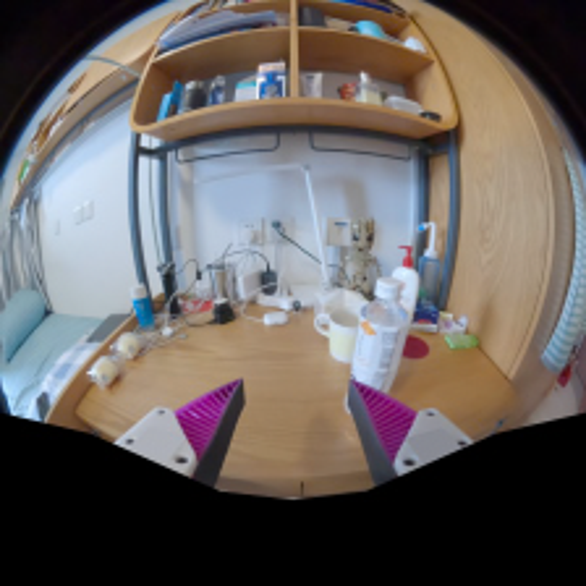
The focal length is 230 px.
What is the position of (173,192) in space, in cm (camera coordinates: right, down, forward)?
(-40.3, -33.2, 63.4)

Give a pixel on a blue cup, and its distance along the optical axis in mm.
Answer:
(145, 310), 483 mm

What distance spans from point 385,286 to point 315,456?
0.230 m

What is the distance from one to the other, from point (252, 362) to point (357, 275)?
35.8cm

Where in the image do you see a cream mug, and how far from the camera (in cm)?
(338, 330), 39.3 cm

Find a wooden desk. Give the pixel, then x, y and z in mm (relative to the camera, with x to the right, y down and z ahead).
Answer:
(262, 367), at (-59, 142, 410)

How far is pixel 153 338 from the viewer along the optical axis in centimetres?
47.8

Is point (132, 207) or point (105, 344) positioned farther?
point (132, 207)

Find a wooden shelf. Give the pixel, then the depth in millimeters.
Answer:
(289, 119), 429 millimeters

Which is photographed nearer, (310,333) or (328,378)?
(328,378)

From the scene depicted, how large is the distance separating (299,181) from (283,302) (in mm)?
363

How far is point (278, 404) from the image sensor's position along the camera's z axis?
0.327 meters

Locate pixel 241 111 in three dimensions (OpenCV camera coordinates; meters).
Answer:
(-0.111, -0.383, 0.359)

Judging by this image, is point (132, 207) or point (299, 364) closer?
point (299, 364)

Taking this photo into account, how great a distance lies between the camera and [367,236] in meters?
0.541

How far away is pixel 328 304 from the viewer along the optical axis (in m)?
0.530

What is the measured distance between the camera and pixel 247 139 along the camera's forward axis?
1.895 feet

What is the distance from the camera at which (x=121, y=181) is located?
61.9 centimetres

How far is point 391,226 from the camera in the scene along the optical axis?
0.686m

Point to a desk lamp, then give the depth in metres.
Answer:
(317, 226), 0.620 metres

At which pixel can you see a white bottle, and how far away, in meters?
(383, 344), 0.230 meters

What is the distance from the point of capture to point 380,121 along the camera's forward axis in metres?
0.402
